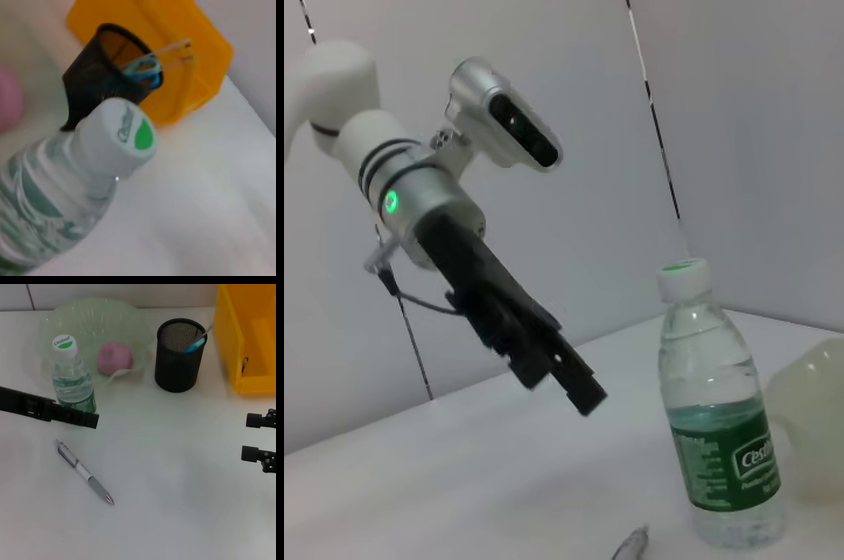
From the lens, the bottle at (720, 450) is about 42.1 centimeters away.
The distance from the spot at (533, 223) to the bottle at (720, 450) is 56.1 centimeters.
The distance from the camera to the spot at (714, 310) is 42.4 centimeters.
